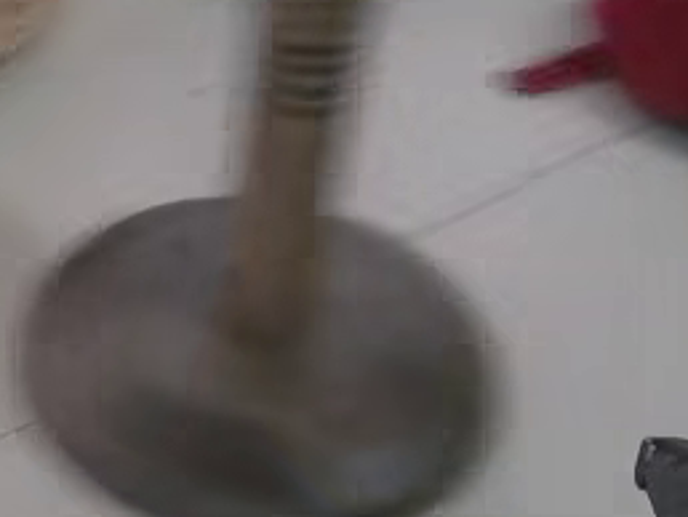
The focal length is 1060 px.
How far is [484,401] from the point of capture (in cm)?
32.5

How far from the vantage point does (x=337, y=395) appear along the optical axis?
0.307m

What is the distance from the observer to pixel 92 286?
326mm

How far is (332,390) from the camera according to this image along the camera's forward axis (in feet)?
1.011

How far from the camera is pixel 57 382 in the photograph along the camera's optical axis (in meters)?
0.298

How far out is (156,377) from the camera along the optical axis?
0.300 meters

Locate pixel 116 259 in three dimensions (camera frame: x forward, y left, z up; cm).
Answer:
(33.5, 7.3, 0.0)

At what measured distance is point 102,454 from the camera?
284 mm

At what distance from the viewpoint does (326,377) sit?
0.311 metres

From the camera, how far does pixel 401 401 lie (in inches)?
12.30
